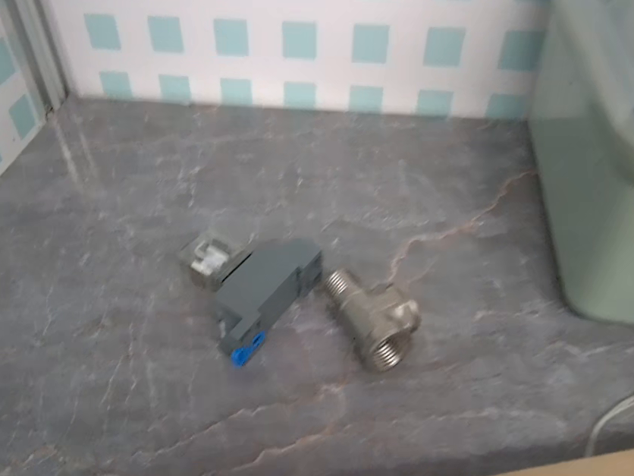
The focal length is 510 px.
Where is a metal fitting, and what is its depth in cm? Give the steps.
Position in the image: (376, 319)
Edges: (346, 329), (403, 295)
Size in the image = sqrt((403 - 346)^2 + (329 - 295)^2) = 66 px
True size: about 3.3 cm
Depth = focal length * true size / size in the image = 510 * 3.3 / 66 = 25.5 cm
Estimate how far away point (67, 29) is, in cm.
45.9
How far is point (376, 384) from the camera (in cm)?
24.1
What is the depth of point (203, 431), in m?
0.228
